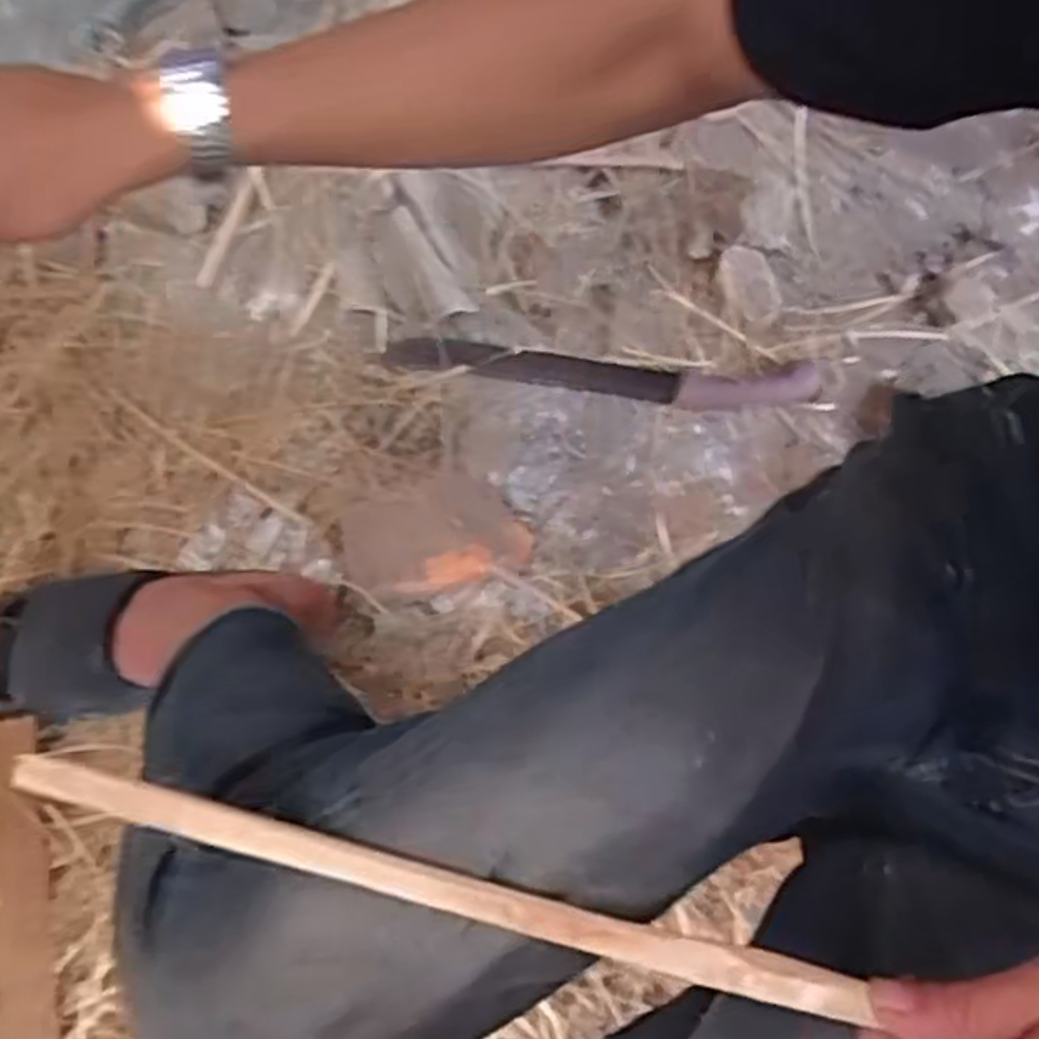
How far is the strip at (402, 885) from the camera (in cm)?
36.2
